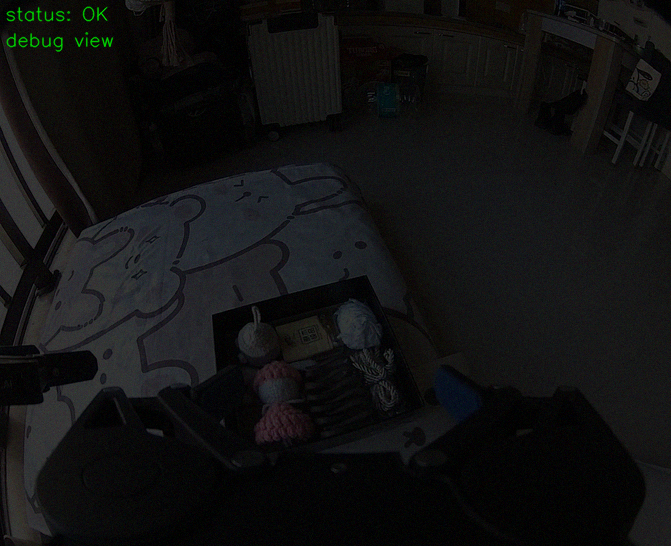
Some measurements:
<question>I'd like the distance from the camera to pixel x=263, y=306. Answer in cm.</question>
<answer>37.4 centimetres</answer>
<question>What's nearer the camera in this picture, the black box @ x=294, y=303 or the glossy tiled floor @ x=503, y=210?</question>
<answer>the black box</answer>
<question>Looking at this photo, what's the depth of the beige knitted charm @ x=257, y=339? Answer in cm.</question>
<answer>33.8 centimetres</answer>
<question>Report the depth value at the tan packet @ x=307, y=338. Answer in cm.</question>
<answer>37.9 centimetres</answer>
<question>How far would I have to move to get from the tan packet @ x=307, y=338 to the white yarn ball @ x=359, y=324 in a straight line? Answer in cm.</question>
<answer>7.0 centimetres</answer>
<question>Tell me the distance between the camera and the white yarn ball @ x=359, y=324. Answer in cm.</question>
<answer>35.5 centimetres</answer>
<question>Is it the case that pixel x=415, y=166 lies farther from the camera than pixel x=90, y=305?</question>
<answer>yes</answer>
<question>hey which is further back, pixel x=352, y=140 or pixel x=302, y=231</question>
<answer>pixel x=352, y=140</answer>
